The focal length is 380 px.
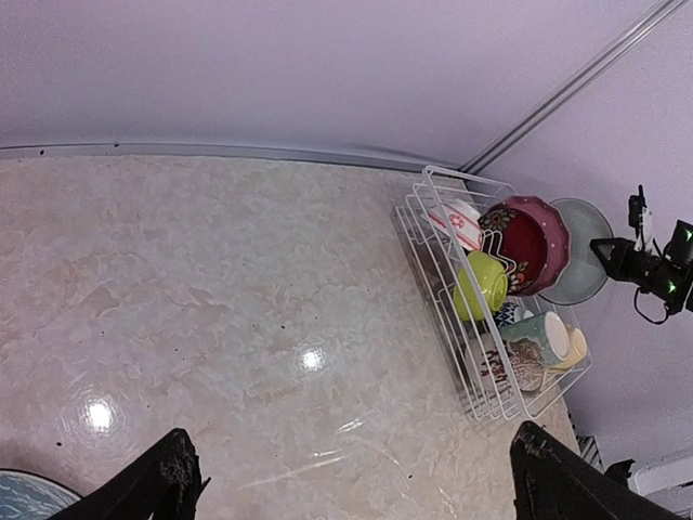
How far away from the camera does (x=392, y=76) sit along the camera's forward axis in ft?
1.741

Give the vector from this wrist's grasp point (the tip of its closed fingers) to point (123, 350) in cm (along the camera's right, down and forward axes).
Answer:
(-21.9, 3.6, 22.8)

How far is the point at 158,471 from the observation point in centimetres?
7.3

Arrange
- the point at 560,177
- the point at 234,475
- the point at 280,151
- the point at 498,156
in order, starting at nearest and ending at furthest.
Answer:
1. the point at 234,475
2. the point at 280,151
3. the point at 560,177
4. the point at 498,156

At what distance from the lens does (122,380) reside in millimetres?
308

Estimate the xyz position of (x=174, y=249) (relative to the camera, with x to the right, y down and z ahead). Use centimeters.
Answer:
(-19.5, -1.3, 40.3)

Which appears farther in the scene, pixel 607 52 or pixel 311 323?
pixel 607 52

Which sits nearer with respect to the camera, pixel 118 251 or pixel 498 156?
pixel 118 251

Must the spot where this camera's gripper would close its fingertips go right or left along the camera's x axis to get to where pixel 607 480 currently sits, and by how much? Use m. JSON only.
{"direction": "right", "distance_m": 0.054}

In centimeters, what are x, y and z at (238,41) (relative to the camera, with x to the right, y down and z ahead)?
(-12.5, -25.2, 37.9)

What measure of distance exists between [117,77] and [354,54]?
0.304 meters

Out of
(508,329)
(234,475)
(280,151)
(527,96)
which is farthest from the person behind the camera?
(527,96)

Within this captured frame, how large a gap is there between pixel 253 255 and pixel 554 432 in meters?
0.665

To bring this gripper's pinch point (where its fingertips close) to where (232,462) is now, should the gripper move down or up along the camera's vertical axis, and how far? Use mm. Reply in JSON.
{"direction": "down", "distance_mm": 147}

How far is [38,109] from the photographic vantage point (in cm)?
32.2

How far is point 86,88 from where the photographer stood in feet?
1.101

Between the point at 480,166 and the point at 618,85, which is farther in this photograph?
the point at 480,166

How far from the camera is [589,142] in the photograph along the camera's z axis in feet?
2.283

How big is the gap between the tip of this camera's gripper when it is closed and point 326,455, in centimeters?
33.7

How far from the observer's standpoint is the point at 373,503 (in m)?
0.385

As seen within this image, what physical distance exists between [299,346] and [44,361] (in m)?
0.281

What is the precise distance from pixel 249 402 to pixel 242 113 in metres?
0.377

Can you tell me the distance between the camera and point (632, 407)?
63.8 cm

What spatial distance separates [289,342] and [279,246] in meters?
0.128

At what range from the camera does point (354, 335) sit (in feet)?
1.603

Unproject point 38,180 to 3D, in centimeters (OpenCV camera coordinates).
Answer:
(-35.5, -9.2, 33.2)

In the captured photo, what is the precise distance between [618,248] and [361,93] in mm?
486
